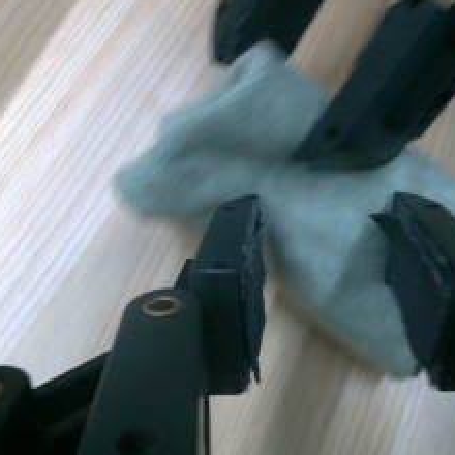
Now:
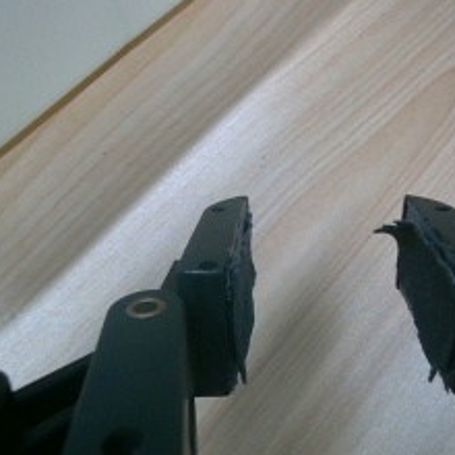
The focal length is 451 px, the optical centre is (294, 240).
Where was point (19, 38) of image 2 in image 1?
out of view
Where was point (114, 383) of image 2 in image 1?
on the gripper
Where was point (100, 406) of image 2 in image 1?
on the gripper
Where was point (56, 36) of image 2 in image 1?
out of view
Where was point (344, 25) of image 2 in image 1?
[8, 135]
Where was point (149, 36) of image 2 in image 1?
out of view
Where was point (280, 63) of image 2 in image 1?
out of view
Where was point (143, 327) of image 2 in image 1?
on the gripper
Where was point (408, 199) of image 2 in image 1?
on the gripper
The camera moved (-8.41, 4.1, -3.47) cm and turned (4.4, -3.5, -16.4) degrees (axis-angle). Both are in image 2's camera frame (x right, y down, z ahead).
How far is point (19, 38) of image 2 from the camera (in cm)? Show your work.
Same point in image 1: out of view, so can't triangulate
Depth: about 11.7 cm
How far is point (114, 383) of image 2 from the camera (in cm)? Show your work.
Same point in image 1: it moves with the camera, so can't triangulate
Depth: about 5.8 cm
